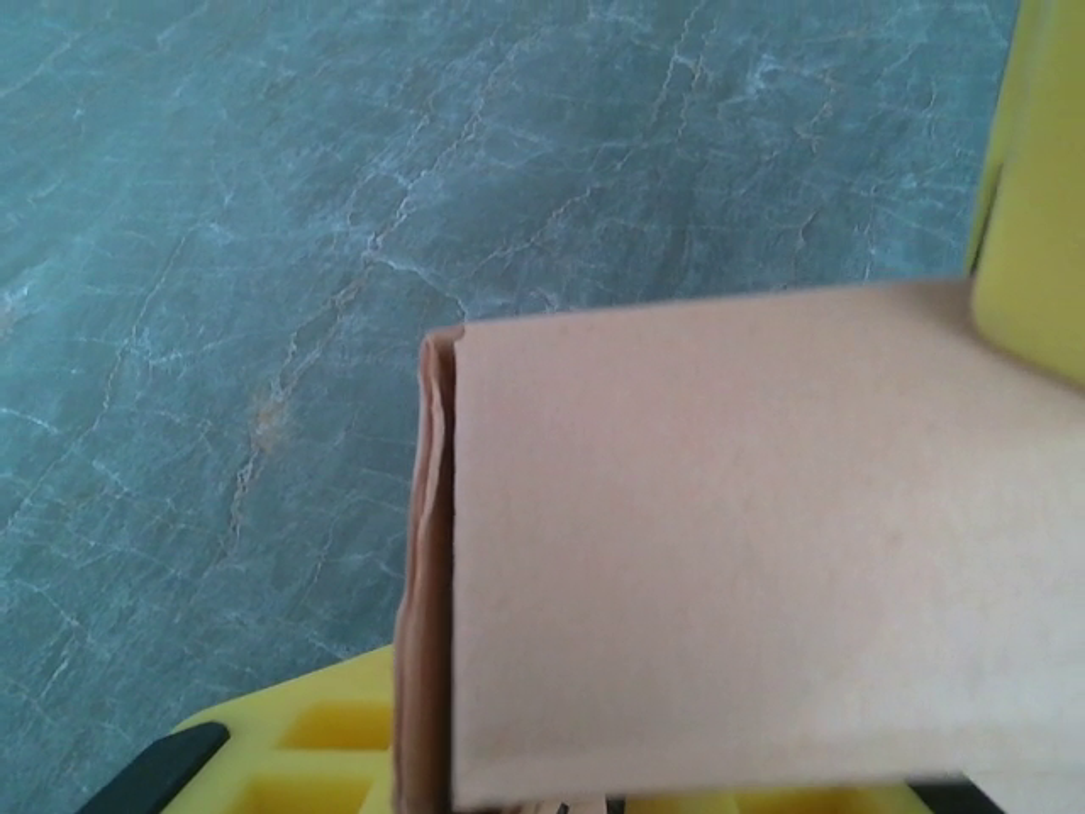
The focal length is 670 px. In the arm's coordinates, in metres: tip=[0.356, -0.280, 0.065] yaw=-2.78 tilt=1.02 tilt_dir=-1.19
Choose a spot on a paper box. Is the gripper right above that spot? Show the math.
Paper box: pixel (748, 541)
Going straight down, the gripper lands at: (542, 655)
Offset right in the picture ≈ 0.017 m
Offset up in the picture ≈ -0.003 m
Picture right, in the arm's axes = (cos(yaw), sin(yaw)) = (cos(-2.78), sin(-2.78)) = (-0.935, -0.354)
Picture up, in the arm's axes = (-sin(yaw), cos(yaw)) = (0.354, -0.935)
Move = offset right · picture right + offset up · picture up = 0.017 · (-0.935, -0.354) + (-0.003) · (0.354, -0.935) = (-0.017, -0.003) m
Target = tip + move = (0.356, -0.280) + (-0.017, -0.003) = (0.339, -0.283) m
Length of the move = √((-0.017)² + (-0.003)²) = 0.017 m
Lined up (within 0.02 m)? 0.017 < 0.02, so yes
